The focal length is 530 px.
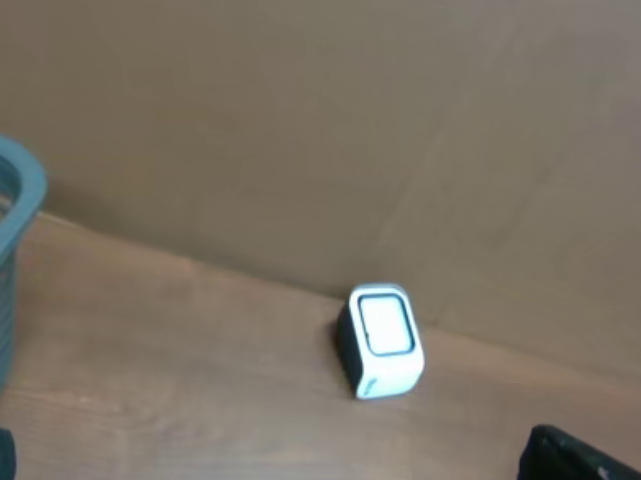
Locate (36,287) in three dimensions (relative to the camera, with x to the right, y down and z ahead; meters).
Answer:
(-0.365, 0.061, 0.647)

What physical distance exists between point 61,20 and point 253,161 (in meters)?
0.268

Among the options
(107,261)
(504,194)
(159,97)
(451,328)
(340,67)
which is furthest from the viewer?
(451,328)

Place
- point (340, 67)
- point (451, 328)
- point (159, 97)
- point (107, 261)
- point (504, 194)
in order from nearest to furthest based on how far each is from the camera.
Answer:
point (340, 67)
point (159, 97)
point (504, 194)
point (107, 261)
point (451, 328)

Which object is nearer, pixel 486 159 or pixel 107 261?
pixel 486 159

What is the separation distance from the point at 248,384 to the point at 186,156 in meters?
0.299

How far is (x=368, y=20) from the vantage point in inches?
21.54

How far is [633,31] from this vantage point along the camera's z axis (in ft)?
1.770

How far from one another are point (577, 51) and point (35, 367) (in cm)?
66.4

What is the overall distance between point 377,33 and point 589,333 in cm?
55.3

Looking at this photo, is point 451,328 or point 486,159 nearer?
point 486,159

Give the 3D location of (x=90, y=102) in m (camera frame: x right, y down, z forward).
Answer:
(-0.282, -0.170, 0.632)

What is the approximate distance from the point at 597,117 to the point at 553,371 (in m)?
0.417

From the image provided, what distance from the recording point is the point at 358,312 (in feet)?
2.252

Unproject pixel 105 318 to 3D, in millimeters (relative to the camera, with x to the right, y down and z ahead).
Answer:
(-273, 100, 649)

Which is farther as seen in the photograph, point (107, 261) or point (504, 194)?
point (107, 261)

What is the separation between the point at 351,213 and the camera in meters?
0.710

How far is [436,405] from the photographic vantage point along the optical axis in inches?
28.53

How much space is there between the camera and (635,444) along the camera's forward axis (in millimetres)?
789

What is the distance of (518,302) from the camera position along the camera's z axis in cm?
79.4

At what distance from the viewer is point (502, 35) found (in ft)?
1.797

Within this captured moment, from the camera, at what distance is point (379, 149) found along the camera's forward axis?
0.643 metres

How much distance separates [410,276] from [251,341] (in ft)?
0.808
